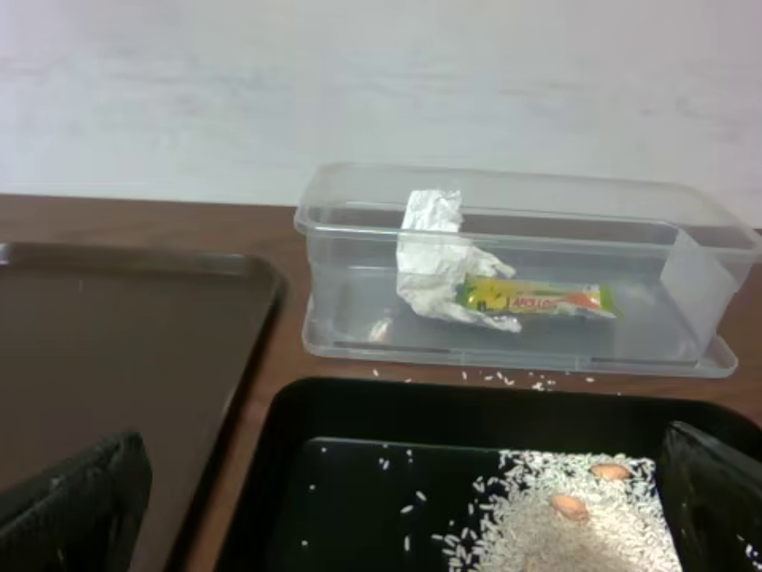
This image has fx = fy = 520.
From the tips of the fingers, how far forward along the approach axis is the black tray at <454, 423>?
A. 17.3cm B. 135.0cm C. 34.4cm D. 68.1cm
A
Operator check: the black tray at <454, 423> left or right of TCP?
A. left B. right
B
